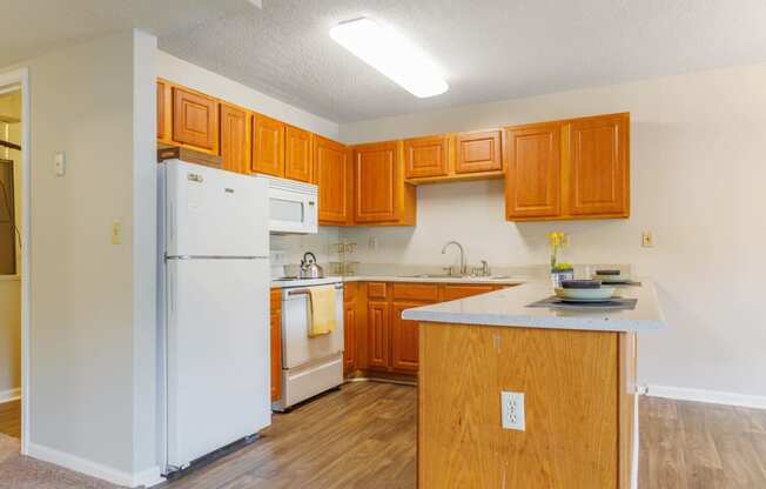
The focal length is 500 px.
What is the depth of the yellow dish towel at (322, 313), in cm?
364.5
